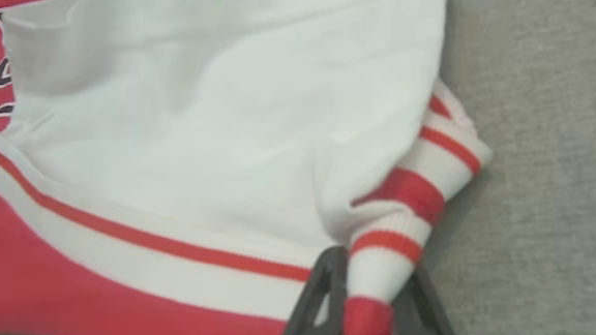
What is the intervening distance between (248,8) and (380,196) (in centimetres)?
8.3

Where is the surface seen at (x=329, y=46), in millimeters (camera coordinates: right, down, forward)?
(9, -33, 145)

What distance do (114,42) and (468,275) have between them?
0.127 meters

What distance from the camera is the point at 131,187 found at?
15.0 cm

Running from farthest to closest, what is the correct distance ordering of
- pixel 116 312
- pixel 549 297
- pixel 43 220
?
1. pixel 43 220
2. pixel 116 312
3. pixel 549 297

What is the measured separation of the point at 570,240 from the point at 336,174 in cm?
5.2

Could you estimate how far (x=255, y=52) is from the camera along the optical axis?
15.6cm

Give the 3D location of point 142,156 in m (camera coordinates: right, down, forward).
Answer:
(-0.044, -0.003, 0.155)

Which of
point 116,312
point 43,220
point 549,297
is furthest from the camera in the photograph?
point 43,220

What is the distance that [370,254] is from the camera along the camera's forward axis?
0.305 feet

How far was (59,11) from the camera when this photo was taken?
0.175 m

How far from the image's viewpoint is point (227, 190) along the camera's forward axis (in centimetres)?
13.5

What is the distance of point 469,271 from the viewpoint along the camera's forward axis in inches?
4.20

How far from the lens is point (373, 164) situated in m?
0.109

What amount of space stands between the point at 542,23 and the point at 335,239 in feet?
0.275

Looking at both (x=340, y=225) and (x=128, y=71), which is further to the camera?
(x=128, y=71)

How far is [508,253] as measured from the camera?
0.344 feet

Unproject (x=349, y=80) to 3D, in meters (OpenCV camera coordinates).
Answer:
(0.013, -0.022, 0.135)

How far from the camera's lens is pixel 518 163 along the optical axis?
0.115 meters

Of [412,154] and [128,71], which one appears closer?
[412,154]

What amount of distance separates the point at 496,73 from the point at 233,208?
0.251 ft

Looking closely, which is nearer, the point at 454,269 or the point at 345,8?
the point at 454,269

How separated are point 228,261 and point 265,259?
1.0 centimetres
